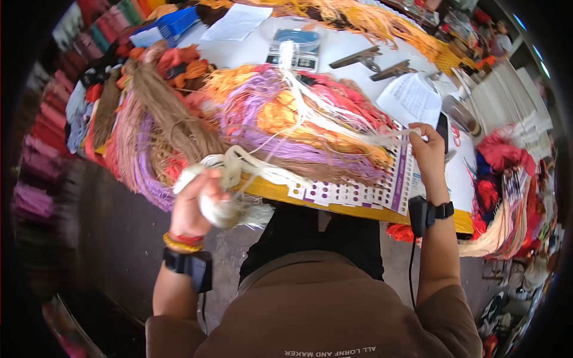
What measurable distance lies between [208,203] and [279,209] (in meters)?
0.35

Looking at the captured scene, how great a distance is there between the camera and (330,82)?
16.86 inches

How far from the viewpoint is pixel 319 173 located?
1.235 ft

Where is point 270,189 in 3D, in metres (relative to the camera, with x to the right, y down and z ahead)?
(-0.038, 0.017, 0.375)

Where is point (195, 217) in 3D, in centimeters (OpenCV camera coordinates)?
(-14.0, 5.5, 24.8)

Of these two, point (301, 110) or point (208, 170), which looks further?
point (301, 110)

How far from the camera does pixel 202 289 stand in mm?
227

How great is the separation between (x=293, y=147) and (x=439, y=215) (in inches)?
12.49

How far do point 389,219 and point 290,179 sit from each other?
9.70 inches

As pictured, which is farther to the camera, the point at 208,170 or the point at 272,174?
the point at 272,174

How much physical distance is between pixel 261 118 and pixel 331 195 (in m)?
0.22

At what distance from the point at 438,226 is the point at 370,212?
0.16 meters

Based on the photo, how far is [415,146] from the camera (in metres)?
0.26

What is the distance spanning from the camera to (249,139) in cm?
39.1

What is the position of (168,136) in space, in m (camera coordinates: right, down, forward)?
(-0.255, -0.095, 0.319)

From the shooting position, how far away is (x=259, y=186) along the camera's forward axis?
37.8cm

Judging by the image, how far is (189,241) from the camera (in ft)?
0.79

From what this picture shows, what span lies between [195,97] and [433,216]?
59.0 centimetres

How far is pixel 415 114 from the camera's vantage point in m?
0.45

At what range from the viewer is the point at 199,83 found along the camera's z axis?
1.343ft
